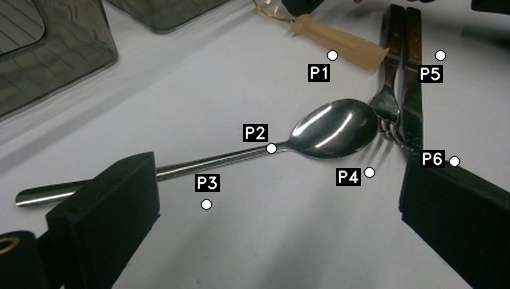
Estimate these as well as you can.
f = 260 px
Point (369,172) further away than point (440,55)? No.
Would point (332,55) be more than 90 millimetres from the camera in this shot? Yes.
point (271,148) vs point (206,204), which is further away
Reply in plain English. Point (271,148) is more distant.
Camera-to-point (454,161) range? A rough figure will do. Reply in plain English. Approximately 168 millimetres.
